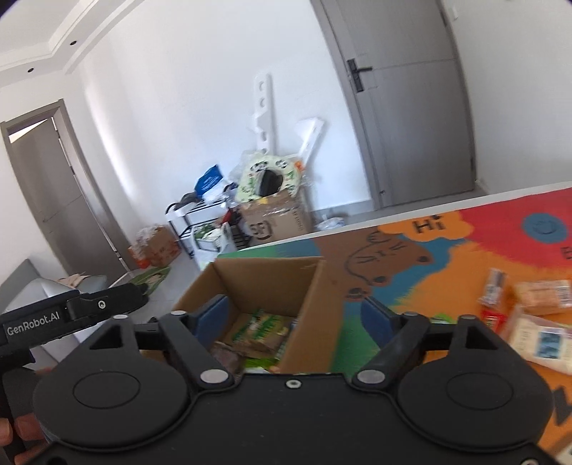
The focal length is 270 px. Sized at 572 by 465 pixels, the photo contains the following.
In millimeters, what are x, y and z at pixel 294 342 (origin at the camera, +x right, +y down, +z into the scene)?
(6, 83, 188)

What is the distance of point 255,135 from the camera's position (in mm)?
1795

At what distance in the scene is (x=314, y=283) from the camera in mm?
237

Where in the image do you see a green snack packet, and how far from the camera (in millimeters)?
(261, 327), 305 millimeters

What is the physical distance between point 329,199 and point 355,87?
0.84 m

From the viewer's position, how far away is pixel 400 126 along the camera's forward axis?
61.79 inches

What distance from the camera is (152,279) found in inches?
86.23

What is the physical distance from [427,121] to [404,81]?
317 millimetres

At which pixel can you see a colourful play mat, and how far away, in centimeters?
(447, 258), 32.9 centimeters

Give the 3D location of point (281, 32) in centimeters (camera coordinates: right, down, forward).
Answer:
(-4.1, -130.7, 137.8)

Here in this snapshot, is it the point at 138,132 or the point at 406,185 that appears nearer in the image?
the point at 406,185

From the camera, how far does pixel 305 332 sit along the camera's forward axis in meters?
0.20

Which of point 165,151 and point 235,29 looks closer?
point 235,29

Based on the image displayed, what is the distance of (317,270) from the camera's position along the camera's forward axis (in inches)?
10.82

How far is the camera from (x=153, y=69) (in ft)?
5.33

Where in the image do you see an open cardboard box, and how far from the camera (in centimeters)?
[272, 279], 30.7 centimeters

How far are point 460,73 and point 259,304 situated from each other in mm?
1895

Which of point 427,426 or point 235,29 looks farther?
point 235,29

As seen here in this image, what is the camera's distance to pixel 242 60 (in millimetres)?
1524

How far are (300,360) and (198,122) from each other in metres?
1.99
